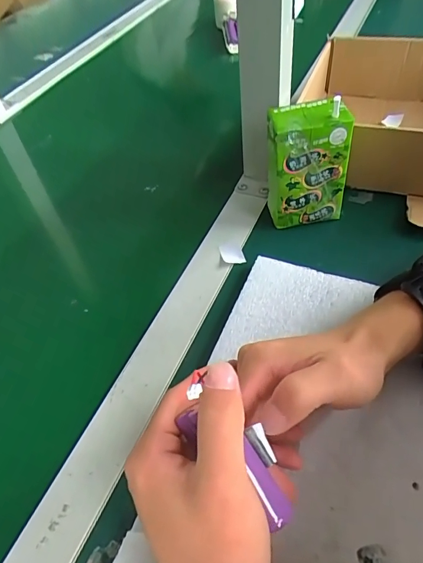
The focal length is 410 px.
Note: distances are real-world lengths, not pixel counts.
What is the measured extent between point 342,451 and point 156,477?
0.136 metres

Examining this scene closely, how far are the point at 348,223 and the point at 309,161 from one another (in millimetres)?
86

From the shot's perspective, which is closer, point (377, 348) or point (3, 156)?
point (377, 348)

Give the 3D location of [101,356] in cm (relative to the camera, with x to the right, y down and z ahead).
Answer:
(-18.9, 13.0, 70.4)

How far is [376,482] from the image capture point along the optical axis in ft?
0.826

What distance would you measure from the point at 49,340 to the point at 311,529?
0.525 meters

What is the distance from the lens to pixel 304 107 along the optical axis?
346 millimetres

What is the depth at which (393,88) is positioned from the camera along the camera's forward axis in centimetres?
60.2

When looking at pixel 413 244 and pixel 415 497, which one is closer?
pixel 415 497

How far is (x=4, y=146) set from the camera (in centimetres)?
63.9

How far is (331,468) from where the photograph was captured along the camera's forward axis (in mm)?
258

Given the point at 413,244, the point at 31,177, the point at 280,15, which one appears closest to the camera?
the point at 280,15

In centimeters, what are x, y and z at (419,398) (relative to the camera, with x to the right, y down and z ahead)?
(14.2, 8.0, 28.0)

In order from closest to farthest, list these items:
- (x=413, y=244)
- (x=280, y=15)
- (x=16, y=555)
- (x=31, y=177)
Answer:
1. (x=16, y=555)
2. (x=280, y=15)
3. (x=413, y=244)
4. (x=31, y=177)

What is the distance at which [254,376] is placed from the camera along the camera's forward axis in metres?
0.227

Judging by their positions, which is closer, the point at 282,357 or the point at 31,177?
the point at 282,357

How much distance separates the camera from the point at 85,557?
248 mm

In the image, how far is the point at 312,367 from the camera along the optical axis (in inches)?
8.36

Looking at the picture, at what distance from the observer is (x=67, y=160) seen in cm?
85.7

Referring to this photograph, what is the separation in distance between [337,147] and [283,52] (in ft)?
0.323

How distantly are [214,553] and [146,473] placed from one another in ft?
0.146

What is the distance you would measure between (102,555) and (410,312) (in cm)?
24.3

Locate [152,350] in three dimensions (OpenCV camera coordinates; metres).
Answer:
(-0.048, 0.056, 0.334)
